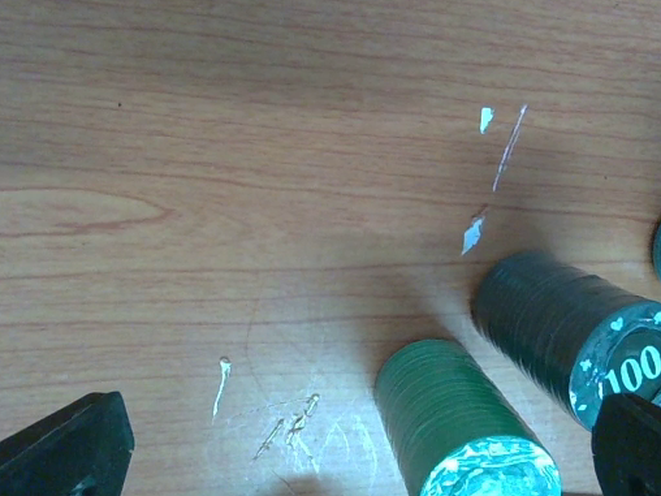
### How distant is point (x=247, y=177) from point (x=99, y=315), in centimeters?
Roughly 6 centimeters

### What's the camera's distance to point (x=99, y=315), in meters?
Roughly 0.16 meters

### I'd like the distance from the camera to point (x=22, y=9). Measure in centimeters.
Roughly 14 centimeters

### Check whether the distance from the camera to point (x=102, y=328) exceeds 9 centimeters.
Yes

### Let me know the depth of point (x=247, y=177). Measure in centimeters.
Roughly 16 centimeters

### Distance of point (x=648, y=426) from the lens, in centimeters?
Roughly 8 centimeters

